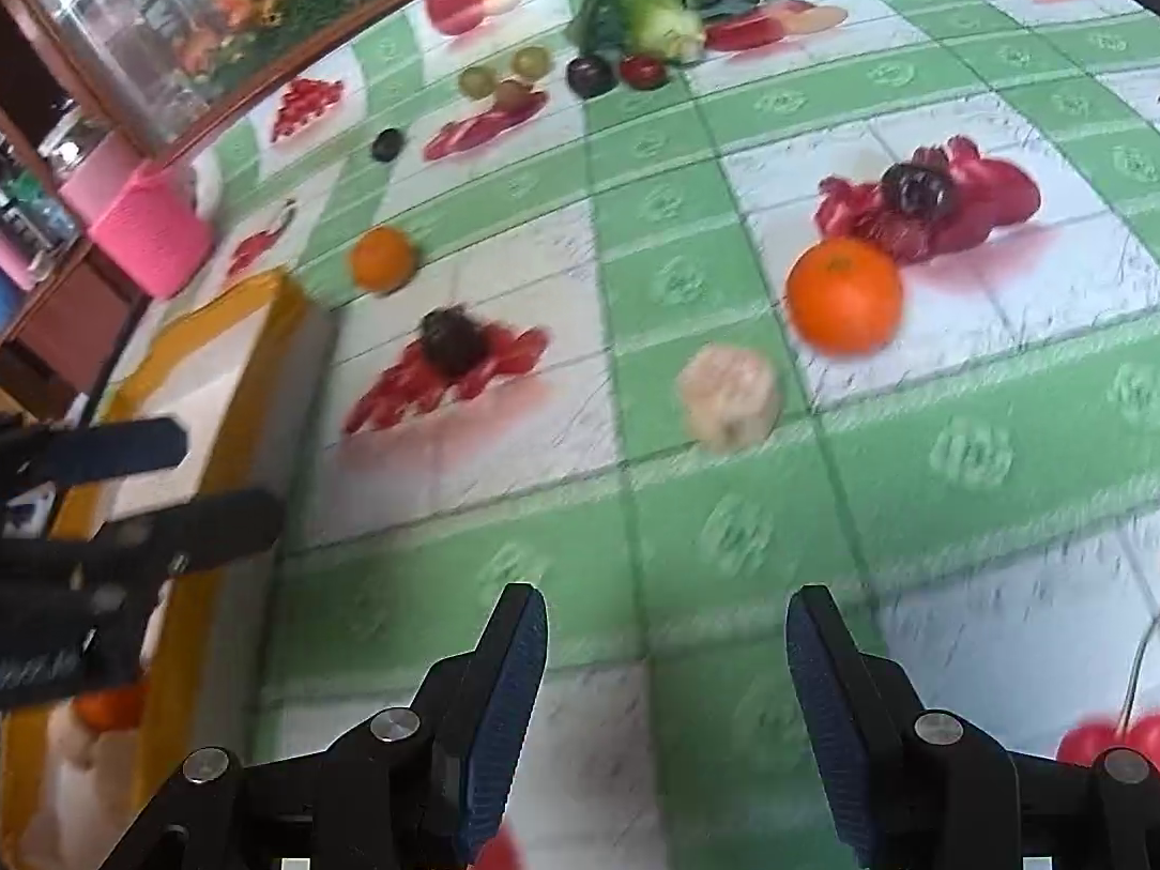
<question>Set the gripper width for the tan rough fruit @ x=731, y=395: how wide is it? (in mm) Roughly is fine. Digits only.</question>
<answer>27</answer>
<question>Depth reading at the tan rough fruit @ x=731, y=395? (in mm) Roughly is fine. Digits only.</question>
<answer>181</answer>
